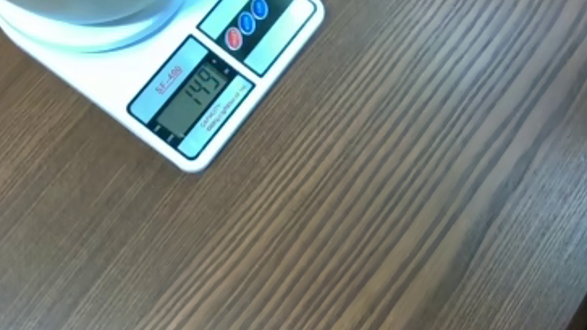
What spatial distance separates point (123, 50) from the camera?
0.34 metres

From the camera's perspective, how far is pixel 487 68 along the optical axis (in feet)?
1.26

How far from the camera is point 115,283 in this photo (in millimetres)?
317

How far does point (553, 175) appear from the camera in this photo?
36.8 cm

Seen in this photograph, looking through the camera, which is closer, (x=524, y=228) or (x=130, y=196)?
(x=130, y=196)

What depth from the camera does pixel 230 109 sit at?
0.34 metres

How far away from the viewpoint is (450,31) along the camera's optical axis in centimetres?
39.0

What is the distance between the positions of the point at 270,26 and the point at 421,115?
4.69 inches

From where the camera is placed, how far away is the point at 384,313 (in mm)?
330

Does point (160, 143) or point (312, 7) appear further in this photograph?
point (312, 7)

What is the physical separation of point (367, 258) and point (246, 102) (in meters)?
0.13

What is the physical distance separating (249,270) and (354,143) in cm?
11.1

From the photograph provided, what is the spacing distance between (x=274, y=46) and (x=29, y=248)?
0.671ft

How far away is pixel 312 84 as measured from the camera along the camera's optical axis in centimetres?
36.8

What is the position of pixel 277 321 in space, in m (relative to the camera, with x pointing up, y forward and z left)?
(-0.097, 0.322, 0.010)

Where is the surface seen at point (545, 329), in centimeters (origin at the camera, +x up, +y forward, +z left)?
(-10.5, 33.9, -16.0)

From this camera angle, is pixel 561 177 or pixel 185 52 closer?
pixel 185 52
